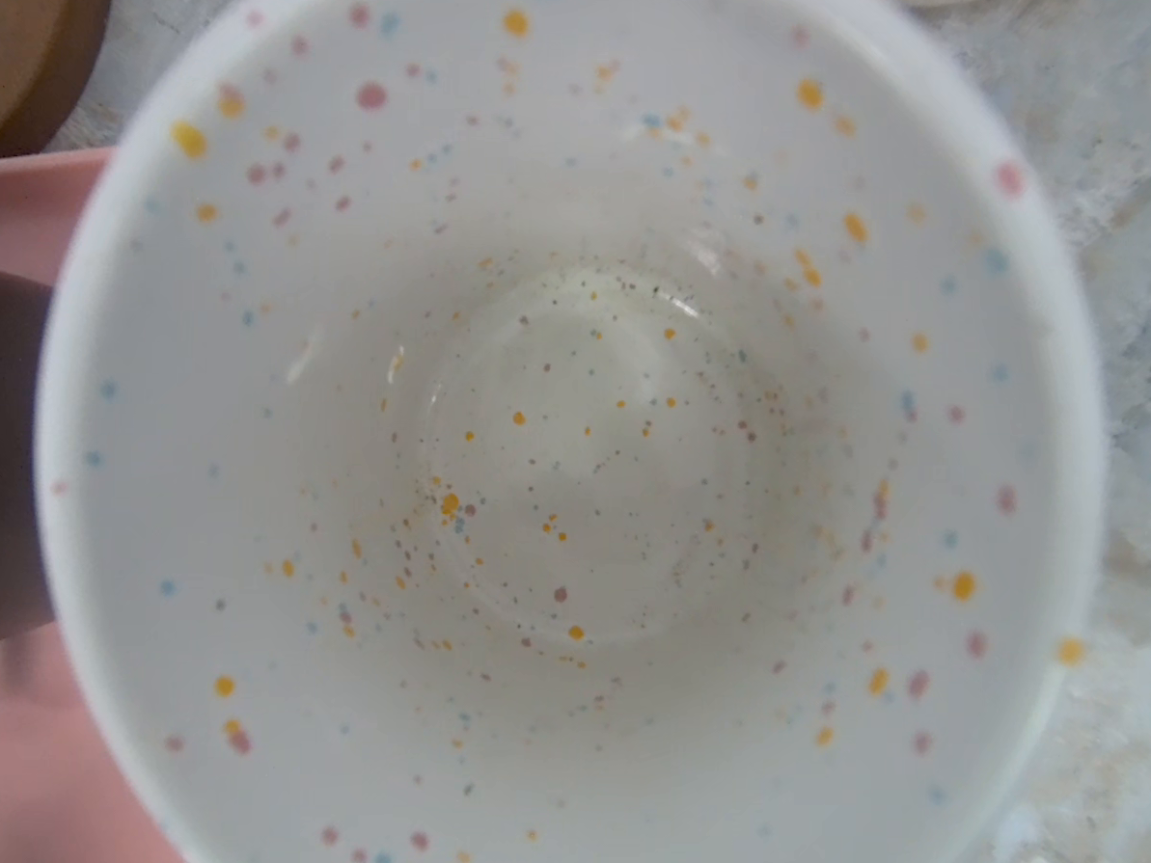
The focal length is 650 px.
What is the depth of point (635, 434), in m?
0.135
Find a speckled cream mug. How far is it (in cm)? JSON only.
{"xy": [573, 422], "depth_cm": 13.7}
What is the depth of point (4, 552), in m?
0.122
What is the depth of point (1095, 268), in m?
0.135
